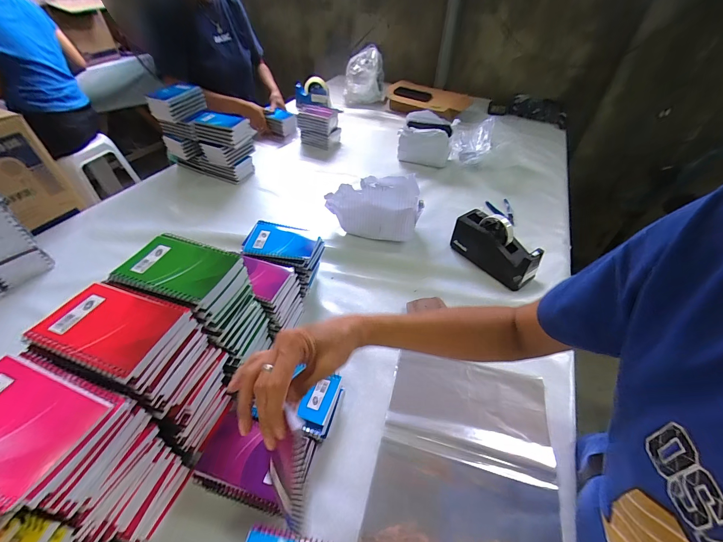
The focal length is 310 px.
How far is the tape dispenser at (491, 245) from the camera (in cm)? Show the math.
Edges: (456, 219), (535, 275)
True size ≈ 22.8 cm
Size in pixels = √((535 − 456)² + (275 − 219)²) = 97 px
Distance from the camera = focal length × true size ÷ size in pixels = 310 × 22.8 ÷ 97 = 72.9 cm
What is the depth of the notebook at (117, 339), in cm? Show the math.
Edges: (24, 337), (190, 311)
True size ≈ 17.8 cm
Size in pixels = √((190 − 24)² + (337 − 311)²) = 168 px
Distance from the camera = focal length × true size ÷ size in pixels = 310 × 17.8 ÷ 168 = 32.8 cm
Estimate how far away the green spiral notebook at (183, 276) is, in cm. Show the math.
Edges: (108, 279), (241, 259)
True size ≈ 17.1 cm
Size in pixels = √((241 − 108)² + (279 − 259)²) = 134 px
Distance from the camera = focal length × true size ÷ size in pixels = 310 × 17.1 ÷ 134 = 39.6 cm
